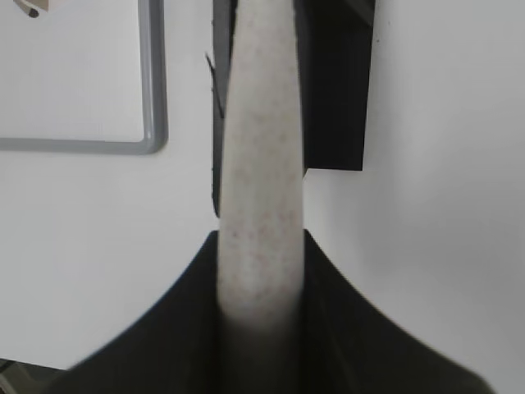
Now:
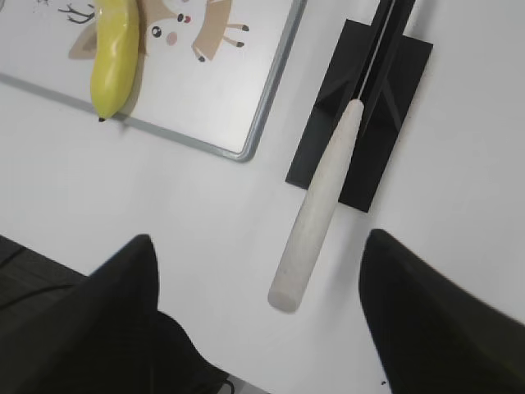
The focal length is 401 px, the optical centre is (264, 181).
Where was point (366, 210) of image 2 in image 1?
[359, 168]
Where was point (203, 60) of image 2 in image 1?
[35, 8]
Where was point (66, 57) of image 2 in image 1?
out of view
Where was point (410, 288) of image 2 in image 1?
on the gripper
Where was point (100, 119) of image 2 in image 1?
out of view
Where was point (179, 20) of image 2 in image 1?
out of view
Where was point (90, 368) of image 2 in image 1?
on the gripper
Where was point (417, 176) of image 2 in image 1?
[428, 88]
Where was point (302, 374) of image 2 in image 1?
out of view
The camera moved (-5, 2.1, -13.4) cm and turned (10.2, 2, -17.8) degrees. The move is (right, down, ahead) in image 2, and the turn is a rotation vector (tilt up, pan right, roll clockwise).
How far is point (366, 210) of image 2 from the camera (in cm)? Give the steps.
Match in image 1: (359, 168)
Lens distortion: small
Without the rotation = (359, 168) rotated by (-10.2, -2, 17.8) degrees = (334, 266)
Parallax in y = 266 - 210 = 56 px
Pixels from centre = 266 - 181 = 85 px
Depth = (focal length * move down - pixels from centre * move ahead) / parallax = (401 * 2.1 - 85 * (-13.4)) / 56 = (842.1 - (-1139)) / 56 = 1981.1 / 56 = 35.4 cm
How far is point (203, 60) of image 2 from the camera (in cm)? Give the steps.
Match in image 1: (35, 8)
Lens distortion: small
Without the rotation = (35, 8) rotated by (-10.2, -2, 17.8) degrees = (84, 25)
Parallax in x = 84 - 203 = -119 px
Pixels from centre = 84 - 264 = -180 px
Depth = (focal length * move right - pixels from centre * move ahead) / parallax = (401 * (-5) - (-180) * (-13.4)) / (-119) = (-2005 - 2412) / (-119) = -4417 / (-119) = 37.1 cm
